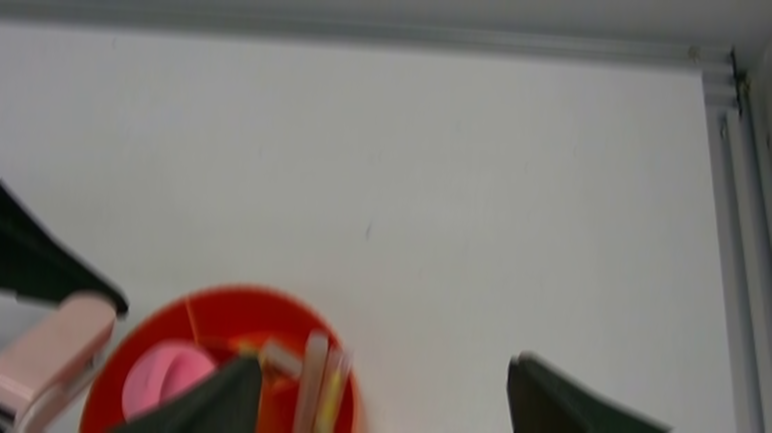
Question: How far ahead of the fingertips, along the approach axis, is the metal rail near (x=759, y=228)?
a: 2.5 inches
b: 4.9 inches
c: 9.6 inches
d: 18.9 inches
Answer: c

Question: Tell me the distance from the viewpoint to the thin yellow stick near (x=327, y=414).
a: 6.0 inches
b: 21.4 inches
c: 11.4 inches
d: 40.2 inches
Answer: c

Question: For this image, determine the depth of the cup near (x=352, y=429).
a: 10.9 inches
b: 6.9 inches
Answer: a

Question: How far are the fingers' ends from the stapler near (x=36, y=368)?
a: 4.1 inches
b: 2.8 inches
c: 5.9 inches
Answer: c

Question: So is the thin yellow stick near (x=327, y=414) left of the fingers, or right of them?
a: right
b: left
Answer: b

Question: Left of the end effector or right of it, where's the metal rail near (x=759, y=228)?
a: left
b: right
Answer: b

